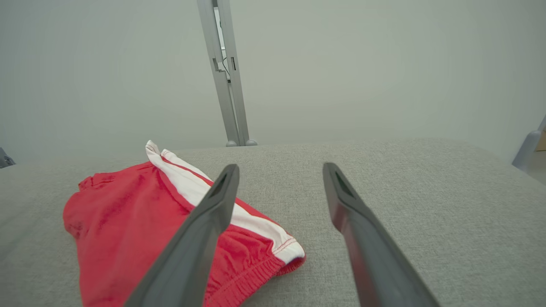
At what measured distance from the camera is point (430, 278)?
168mm

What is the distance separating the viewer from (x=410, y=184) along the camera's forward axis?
0.27 meters

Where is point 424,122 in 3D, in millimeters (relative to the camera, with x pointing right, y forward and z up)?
(467, 645, 92)

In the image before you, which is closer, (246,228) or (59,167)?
(246,228)

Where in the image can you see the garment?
[128,221]

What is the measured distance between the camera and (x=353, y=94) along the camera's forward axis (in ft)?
2.03

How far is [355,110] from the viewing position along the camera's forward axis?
64.1cm

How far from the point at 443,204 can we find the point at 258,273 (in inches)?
8.77

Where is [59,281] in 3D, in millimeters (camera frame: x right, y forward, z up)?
(-200, 186, -122)

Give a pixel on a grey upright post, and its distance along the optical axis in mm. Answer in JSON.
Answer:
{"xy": [226, 85], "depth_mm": 632}

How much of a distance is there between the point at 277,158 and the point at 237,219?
0.17 metres

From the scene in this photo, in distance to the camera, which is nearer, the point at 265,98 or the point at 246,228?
the point at 246,228

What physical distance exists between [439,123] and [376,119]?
196mm

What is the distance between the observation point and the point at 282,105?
25.59 inches

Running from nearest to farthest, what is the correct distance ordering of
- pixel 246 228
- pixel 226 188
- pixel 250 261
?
pixel 226 188 < pixel 250 261 < pixel 246 228

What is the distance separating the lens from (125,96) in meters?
0.67

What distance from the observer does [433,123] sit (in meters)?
0.64

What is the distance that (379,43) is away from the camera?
1.801 ft

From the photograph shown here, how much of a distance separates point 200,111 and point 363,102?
50.4cm
